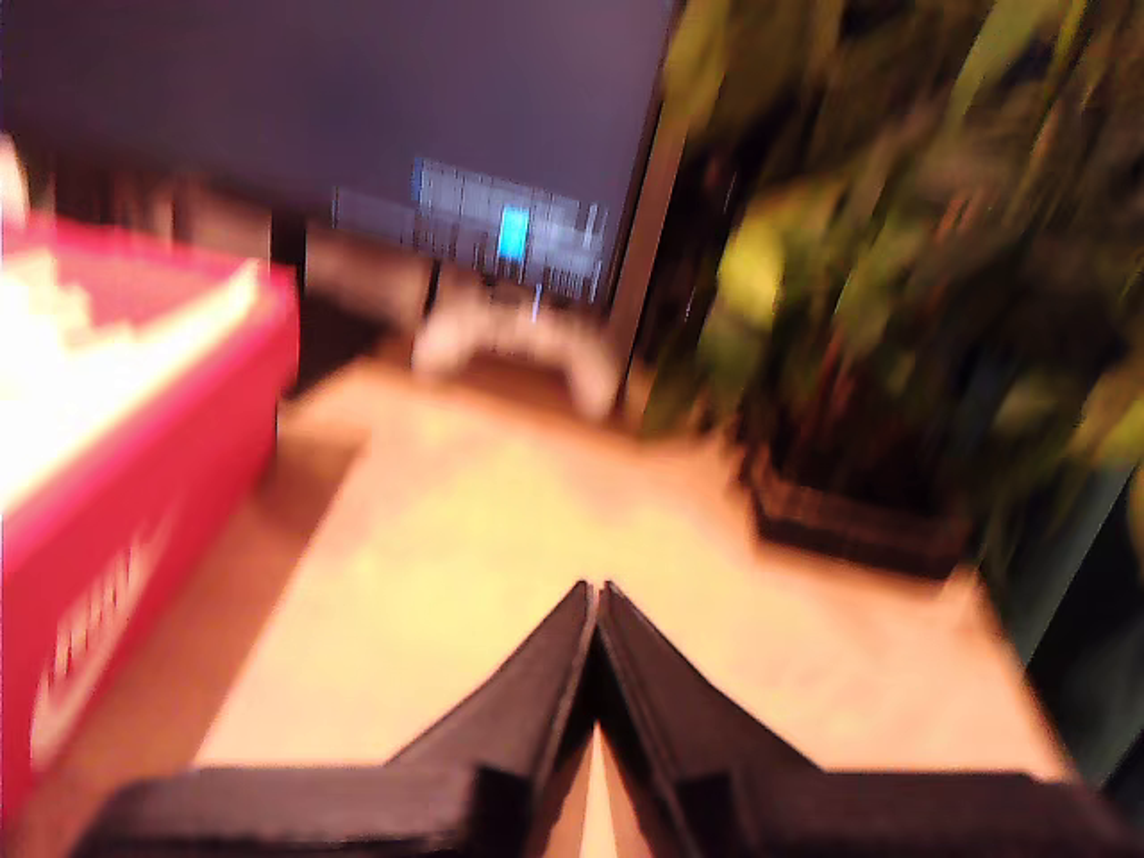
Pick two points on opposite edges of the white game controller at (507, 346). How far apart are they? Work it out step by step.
Real size ≈ 14.9 cm
Endpoints: (424, 325), (621, 377)
Size in the image = √((621 - 424)² + (377 - 325)²) = 204 px
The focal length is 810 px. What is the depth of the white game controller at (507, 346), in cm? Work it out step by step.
Distance = focal length × real size / size in the image = 810 × 14.9 / 204 = 59.2 cm
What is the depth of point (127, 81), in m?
0.49
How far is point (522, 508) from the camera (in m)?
0.47
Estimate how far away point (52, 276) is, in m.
0.37
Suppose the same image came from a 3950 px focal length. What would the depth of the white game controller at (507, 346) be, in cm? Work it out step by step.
Distance = focal length × real size / size in the image = 3950 × 14.9 / 204 = 288.5 cm
